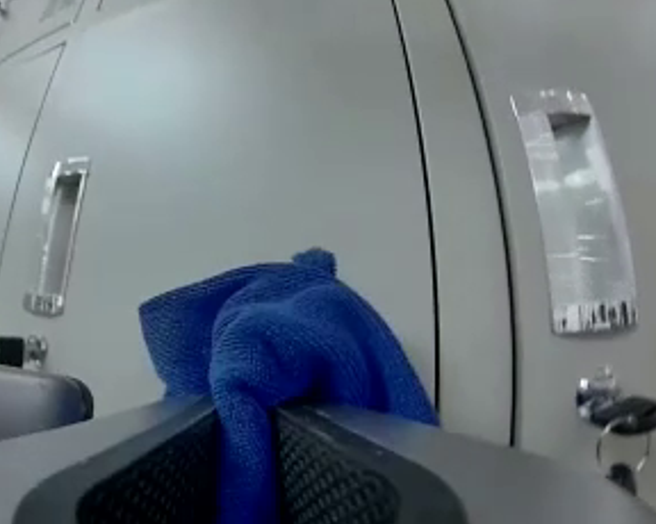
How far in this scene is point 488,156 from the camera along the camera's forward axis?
0.494 ft

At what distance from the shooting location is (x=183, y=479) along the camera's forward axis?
0.080m

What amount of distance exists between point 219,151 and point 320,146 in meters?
0.055

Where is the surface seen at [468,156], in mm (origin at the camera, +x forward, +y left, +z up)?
(152, -65, 46)

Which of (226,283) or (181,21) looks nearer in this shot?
(226,283)

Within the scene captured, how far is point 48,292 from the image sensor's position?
0.173 m

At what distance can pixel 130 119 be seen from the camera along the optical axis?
18.9 cm

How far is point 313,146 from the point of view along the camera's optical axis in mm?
165

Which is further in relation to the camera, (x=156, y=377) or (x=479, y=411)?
(x=156, y=377)

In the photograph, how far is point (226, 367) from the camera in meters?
0.098

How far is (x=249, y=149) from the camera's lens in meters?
0.170

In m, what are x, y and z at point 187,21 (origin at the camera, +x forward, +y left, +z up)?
(0.200, 0.096, 0.175)

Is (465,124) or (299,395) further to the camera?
(465,124)

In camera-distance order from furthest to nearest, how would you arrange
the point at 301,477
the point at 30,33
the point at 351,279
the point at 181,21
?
the point at 30,33 → the point at 181,21 → the point at 351,279 → the point at 301,477

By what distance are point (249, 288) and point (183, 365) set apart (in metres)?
0.039

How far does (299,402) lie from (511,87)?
16.7cm

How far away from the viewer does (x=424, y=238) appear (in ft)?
0.488

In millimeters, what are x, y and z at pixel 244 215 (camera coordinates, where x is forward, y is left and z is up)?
(163, 40, 22)

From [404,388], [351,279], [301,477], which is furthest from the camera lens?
[351,279]

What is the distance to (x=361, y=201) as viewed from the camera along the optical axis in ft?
0.511

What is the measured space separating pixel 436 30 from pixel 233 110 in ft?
0.403

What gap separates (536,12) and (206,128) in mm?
203
